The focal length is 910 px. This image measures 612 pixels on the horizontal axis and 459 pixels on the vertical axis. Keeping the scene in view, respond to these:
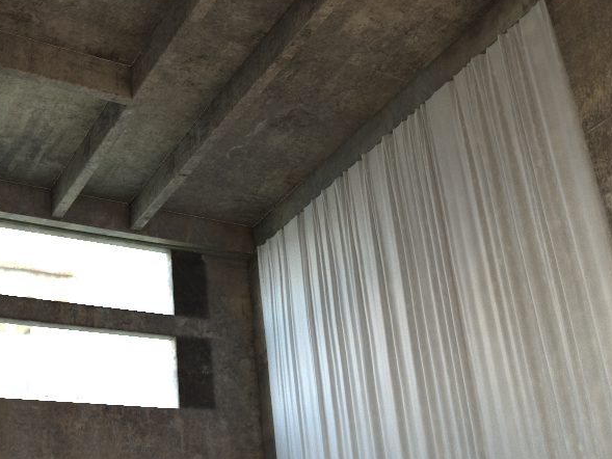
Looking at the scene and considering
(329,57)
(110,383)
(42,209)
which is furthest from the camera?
(110,383)

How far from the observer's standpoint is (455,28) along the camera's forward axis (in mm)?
13398

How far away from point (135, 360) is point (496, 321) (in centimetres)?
3337

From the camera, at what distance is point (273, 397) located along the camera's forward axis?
1618 cm

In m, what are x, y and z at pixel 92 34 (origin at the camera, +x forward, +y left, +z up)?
(12.78, 2.87, 2.61)

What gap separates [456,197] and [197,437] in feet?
21.5

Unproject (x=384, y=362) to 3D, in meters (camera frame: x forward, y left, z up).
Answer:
(13.49, -1.18, -1.99)

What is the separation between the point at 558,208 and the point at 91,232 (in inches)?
344

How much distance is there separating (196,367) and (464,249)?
20.6ft

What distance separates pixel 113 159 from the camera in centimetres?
1557

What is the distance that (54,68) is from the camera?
12749mm

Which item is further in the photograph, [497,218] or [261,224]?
[261,224]

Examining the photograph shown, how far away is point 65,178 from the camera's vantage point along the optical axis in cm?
1550

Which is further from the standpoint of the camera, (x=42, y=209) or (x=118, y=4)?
(x=42, y=209)

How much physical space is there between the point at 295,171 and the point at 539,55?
5791 millimetres

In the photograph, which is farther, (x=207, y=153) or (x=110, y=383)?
(x=110, y=383)

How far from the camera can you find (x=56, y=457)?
14435mm

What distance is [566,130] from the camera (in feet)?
36.7

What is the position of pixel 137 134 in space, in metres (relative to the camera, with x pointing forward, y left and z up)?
(14.99, 2.70, 1.50)

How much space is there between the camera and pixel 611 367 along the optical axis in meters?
9.90

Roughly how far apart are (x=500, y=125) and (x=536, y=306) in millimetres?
2606

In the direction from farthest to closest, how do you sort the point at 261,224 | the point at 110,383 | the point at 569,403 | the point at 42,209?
the point at 110,383 > the point at 261,224 > the point at 42,209 > the point at 569,403

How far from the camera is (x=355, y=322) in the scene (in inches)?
566
